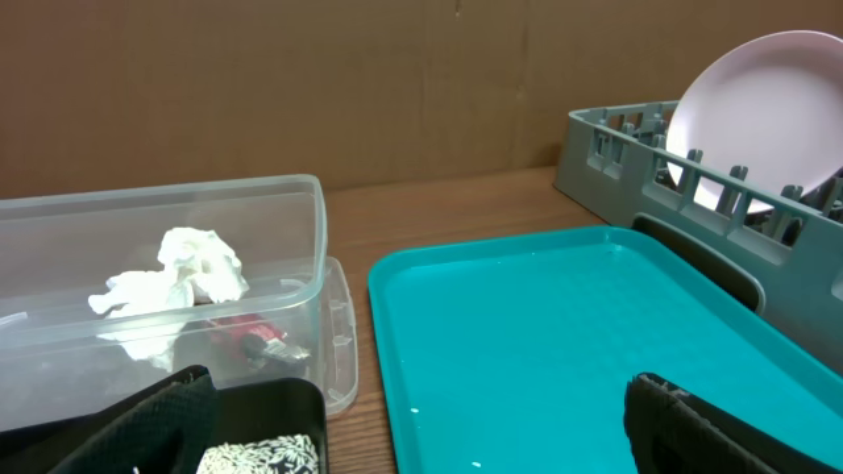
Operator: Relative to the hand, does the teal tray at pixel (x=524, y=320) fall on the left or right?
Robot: right
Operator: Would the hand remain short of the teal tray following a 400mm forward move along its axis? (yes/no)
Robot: no
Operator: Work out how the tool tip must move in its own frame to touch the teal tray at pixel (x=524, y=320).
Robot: 86mm right, 150mm down and 224mm forward
